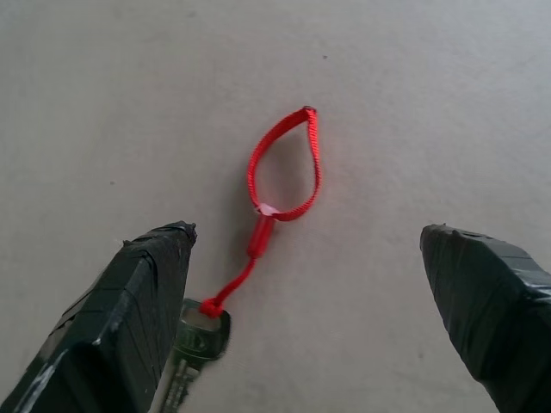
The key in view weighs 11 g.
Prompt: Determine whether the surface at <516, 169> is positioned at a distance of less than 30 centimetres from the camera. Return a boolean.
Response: true

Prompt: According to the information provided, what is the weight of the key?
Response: 11 g

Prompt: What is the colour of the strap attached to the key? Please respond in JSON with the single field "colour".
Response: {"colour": "red"}

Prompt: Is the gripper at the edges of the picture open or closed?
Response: The gripper is open.

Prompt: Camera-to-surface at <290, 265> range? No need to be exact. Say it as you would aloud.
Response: fourteen centimetres

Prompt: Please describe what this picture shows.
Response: A key with a looped cord attached lies on a plain, pale surface between two dark gripper fingers.

